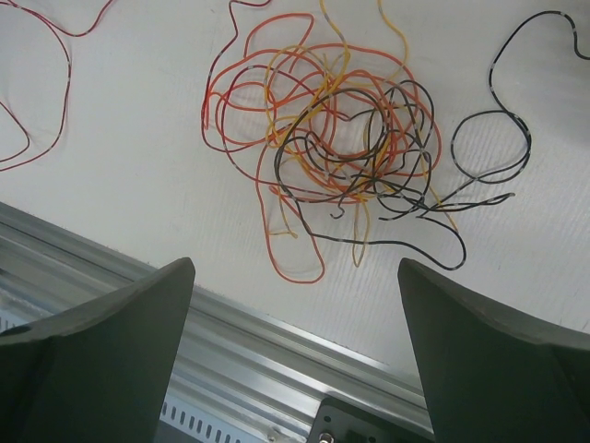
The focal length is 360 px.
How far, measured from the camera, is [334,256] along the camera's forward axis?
29.1 cm

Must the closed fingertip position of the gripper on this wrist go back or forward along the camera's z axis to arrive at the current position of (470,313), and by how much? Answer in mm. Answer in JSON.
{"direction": "back", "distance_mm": 61}

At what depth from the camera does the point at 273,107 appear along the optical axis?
276 millimetres

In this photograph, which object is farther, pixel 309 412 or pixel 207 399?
pixel 207 399

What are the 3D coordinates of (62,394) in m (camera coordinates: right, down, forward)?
(-0.045, 0.033, 0.067)

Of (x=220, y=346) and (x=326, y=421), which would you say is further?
(x=220, y=346)

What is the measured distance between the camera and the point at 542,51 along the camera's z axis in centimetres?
21.8

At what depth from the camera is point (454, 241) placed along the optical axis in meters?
0.256

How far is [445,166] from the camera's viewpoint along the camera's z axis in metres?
0.246

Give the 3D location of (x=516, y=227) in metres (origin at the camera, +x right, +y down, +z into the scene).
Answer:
(0.149, 0.004, 0.241)

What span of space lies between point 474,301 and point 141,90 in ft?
1.020

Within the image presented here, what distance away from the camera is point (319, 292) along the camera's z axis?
30.0 cm

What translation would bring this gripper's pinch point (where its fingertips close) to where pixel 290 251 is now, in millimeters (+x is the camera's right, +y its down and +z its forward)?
(-4, 7, 149)

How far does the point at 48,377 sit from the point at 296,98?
243mm

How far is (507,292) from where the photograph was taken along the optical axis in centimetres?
25.2

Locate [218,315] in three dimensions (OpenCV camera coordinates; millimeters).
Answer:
(-74, 86, 332)

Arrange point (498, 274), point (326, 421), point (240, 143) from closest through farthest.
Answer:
point (498, 274)
point (240, 143)
point (326, 421)

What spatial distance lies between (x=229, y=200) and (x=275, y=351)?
0.142m

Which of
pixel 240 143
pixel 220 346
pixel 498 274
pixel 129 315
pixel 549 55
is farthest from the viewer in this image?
pixel 220 346

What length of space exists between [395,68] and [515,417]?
22.7 centimetres

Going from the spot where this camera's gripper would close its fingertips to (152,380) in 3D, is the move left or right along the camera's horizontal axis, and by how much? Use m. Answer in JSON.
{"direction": "left", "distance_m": 0.043}

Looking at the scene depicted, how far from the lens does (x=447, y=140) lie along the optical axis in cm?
24.3

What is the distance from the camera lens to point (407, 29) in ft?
0.777

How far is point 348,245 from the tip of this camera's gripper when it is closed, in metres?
0.143

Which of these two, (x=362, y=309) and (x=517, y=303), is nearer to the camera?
(x=517, y=303)

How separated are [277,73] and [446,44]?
0.389 ft

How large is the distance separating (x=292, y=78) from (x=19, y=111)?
0.283 metres
